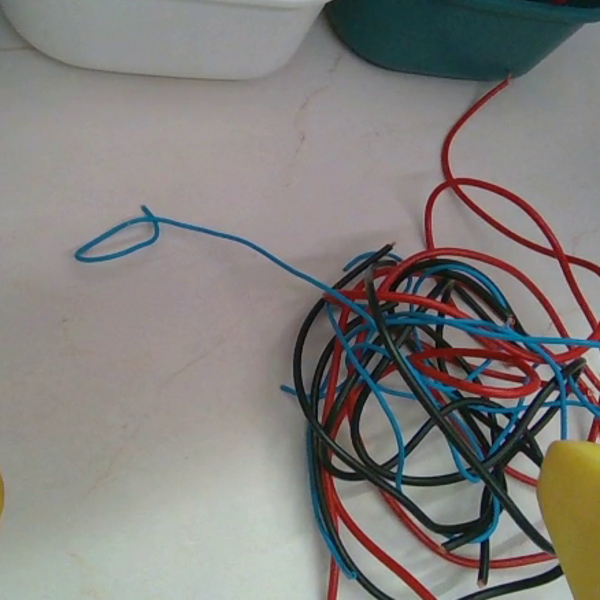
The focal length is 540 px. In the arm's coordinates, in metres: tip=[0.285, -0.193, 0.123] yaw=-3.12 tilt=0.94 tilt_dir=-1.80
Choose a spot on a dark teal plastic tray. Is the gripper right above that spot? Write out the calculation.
Dark teal plastic tray: at (465, 25)
Going straight down, the gripper lands at: (172, 501)
Error right in the picture ≈ 0.121 m
Error up in the picture ≈ 0.212 m
Picture right, in the arm's axes = (cos(yaw), sin(yaw)) = (cos(-3.12), sin(-3.12)) = (-1.000, -0.022)
Picture up, in the arm's axes = (-sin(yaw), cos(yaw)) = (0.022, -1.000)
Move = error right × picture right + error up × picture up = 0.121 × (-1.000, -0.022) + 0.212 × (0.022, -1.000) = (-0.116, -0.215) m
Target = tip + move = (0.285, -0.193) + (-0.116, -0.215) = (0.169, -0.408) m
Distance to move = √((-0.116)² + (-0.215)²) = 0.244 m
Lined up (within 0.02 m)? 0.244 ≥ 0.02, so no
